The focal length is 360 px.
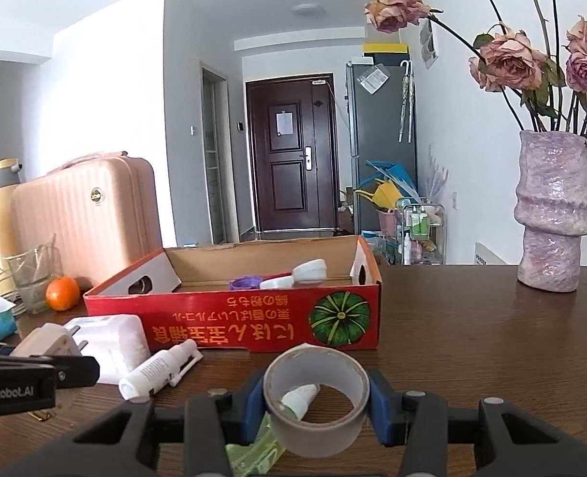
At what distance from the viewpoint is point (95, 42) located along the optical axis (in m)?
2.576

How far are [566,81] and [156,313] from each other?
587mm

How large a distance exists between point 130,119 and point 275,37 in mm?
2416

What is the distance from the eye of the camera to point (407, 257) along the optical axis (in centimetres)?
198.2

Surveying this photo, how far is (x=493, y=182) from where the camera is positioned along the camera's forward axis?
1.205 metres

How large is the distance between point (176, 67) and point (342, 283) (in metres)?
2.970

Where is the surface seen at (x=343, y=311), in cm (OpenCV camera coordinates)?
(4.7, 6.8, 32.9)

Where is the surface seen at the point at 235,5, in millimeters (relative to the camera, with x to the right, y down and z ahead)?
(-625, -2448, 3138)

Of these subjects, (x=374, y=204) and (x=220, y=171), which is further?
(x=220, y=171)

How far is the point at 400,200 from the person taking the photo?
2.257 meters

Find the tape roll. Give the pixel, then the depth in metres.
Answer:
[316, 403], 0.263 metres

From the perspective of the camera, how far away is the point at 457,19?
134.2cm

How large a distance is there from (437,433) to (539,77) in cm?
38.8

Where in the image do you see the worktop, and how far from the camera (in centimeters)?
(485, 354), 30.3 centimeters

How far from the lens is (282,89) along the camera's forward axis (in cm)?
453.8

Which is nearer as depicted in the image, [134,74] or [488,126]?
[488,126]

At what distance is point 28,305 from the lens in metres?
0.514

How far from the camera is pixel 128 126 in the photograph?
2698mm

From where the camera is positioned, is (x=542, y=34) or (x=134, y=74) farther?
(x=134, y=74)
